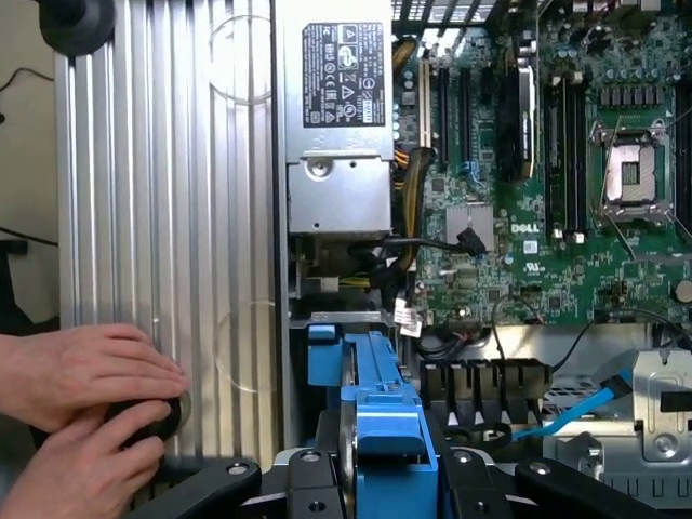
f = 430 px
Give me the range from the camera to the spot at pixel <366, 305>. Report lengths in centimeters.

34.3 centimeters

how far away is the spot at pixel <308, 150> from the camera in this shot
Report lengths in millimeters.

261 millimeters

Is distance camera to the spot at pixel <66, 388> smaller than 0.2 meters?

nope

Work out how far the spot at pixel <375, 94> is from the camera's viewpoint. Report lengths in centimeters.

26.0 centimeters

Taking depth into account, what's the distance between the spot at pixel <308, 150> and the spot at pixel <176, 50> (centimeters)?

27.5 centimeters

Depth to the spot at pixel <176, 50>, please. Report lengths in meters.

0.434 meters

